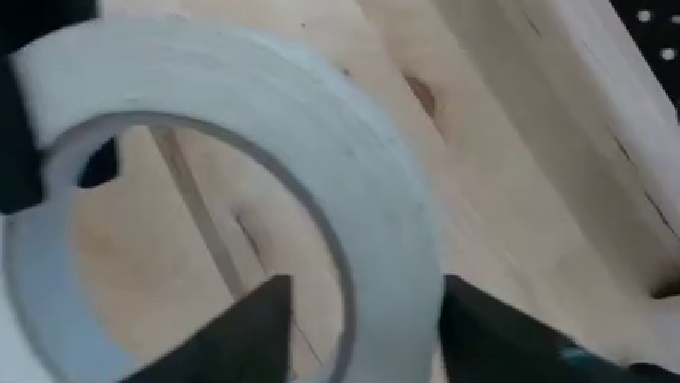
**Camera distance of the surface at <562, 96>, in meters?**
0.29 m

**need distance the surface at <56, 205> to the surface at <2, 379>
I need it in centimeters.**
4 cm

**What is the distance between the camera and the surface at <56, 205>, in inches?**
4 in

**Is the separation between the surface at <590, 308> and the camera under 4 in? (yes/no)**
no

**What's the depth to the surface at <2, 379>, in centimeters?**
11 cm

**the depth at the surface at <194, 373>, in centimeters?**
6 cm

